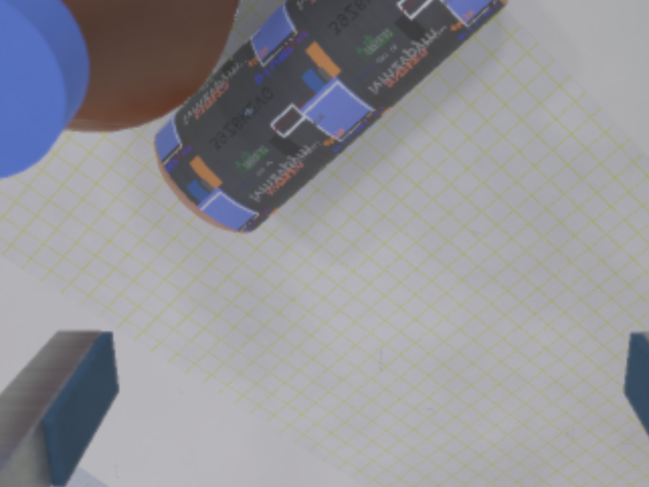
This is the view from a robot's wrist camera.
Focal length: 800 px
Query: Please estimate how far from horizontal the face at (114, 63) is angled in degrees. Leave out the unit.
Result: 63
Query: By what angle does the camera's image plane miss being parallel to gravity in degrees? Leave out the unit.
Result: 58
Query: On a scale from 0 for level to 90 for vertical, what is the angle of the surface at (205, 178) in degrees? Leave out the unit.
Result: 16
